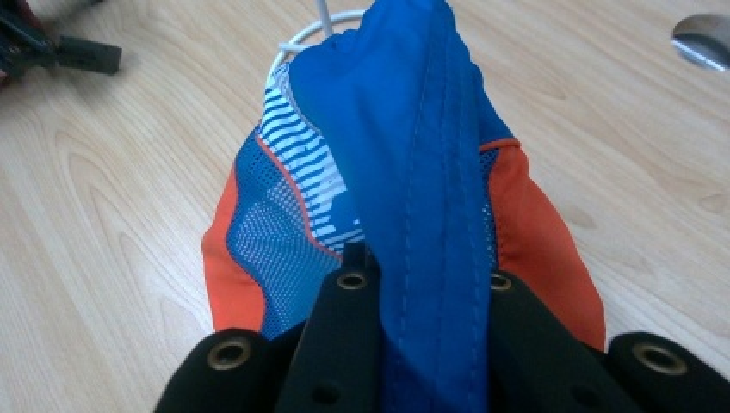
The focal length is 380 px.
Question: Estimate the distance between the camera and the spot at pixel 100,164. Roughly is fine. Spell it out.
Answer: twenty-eight centimetres

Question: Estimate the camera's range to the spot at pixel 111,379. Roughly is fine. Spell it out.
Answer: twenty-two centimetres

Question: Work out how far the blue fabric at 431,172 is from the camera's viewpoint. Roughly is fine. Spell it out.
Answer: nine centimetres

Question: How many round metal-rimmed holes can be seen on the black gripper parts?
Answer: Four holes

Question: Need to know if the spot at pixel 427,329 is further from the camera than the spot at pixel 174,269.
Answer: no

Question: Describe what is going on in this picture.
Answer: A black gripper is at the bottom of the view, with a blue and orange fabric item between its fingers. The item has mesh panels and a striped patch, and a white cord or loop is near its top. Below it is a light wood-grain surface, with a dark object at the upper left and a shiny metallic object at the upper right.

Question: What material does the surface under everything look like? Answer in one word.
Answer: Wood

